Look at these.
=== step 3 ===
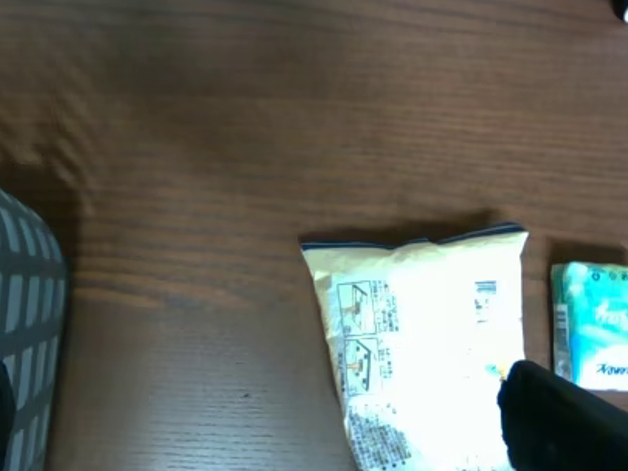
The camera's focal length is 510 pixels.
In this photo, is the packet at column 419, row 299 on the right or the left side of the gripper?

Right

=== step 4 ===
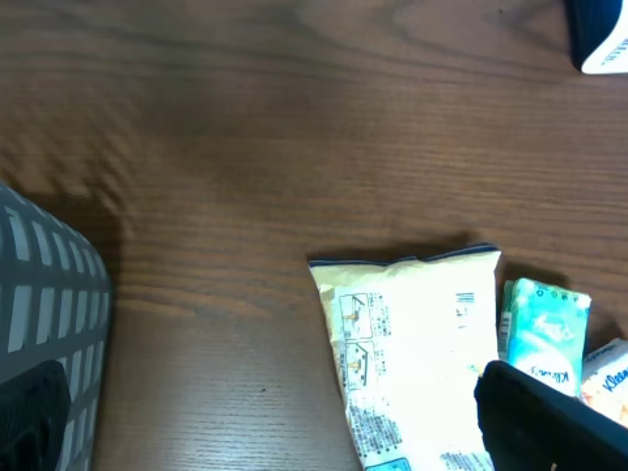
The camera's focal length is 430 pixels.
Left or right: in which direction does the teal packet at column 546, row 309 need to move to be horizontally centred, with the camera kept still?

Left

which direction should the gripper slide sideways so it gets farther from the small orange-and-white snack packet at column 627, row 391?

Left

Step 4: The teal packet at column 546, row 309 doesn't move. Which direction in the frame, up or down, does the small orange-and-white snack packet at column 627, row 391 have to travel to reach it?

Up

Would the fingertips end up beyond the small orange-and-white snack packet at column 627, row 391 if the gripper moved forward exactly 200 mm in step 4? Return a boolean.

True

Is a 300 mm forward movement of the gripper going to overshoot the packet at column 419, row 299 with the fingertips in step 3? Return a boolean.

True

